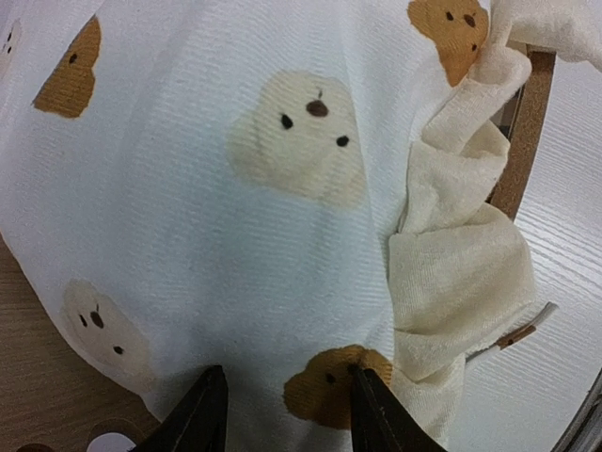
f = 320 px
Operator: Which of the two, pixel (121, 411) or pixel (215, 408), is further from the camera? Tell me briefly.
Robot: Of the two, pixel (121, 411) and pixel (215, 408), the farther is pixel (121, 411).
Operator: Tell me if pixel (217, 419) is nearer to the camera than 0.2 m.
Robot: Yes.
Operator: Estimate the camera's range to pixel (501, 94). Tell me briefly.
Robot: Along the camera's viewing axis, pixel (501, 94) is 0.092 m out.
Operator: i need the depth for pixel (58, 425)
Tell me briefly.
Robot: Relative to the camera, pixel (58, 425) sits at a depth of 0.092 m.
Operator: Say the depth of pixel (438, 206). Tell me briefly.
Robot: Looking through the camera, pixel (438, 206) is about 0.101 m away.
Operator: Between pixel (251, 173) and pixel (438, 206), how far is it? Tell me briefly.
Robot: Between pixel (438, 206) and pixel (251, 173), the distance is 0.064 m.
